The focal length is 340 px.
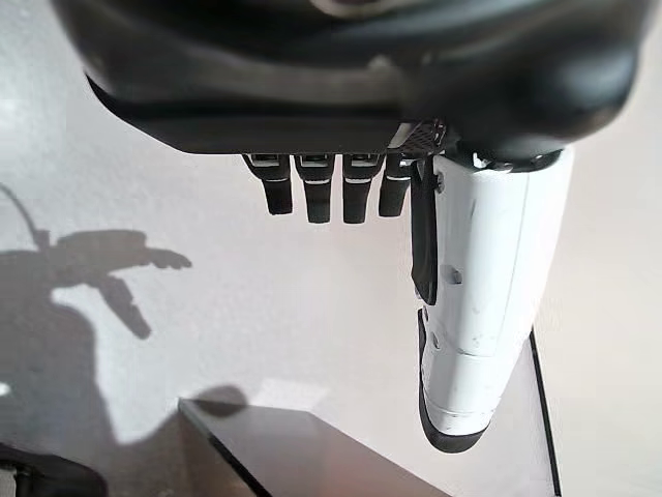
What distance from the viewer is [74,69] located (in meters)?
0.436
